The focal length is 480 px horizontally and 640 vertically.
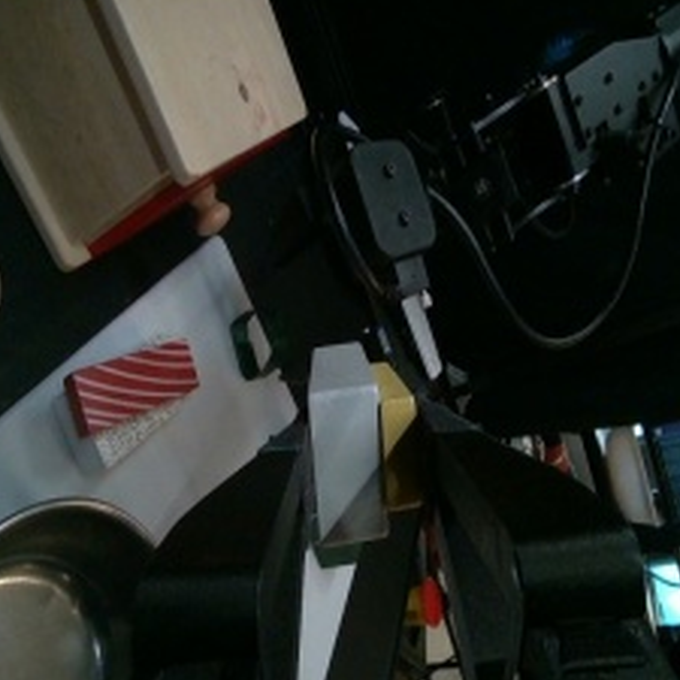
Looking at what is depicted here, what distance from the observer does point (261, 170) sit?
0.455 m

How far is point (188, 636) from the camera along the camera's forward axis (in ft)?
0.227

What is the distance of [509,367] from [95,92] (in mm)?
697

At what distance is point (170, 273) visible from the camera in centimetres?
33.2

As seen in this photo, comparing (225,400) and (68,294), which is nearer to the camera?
(68,294)

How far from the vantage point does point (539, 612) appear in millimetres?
70

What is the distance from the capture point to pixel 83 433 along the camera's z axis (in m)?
0.232

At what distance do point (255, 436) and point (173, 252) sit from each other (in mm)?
120

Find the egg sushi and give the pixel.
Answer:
[364,460]

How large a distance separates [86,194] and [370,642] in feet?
1.248

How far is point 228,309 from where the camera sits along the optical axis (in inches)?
14.69

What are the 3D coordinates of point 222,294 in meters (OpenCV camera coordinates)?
(-0.091, -0.026, 0.372)

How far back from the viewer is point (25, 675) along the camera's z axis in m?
0.205

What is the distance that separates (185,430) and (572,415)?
26.70 inches

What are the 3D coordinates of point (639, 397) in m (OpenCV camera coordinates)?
(0.474, 0.068, 0.731)

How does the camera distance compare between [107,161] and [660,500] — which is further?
[660,500]

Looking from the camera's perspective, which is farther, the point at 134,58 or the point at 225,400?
the point at 225,400

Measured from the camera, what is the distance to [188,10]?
9.50 inches
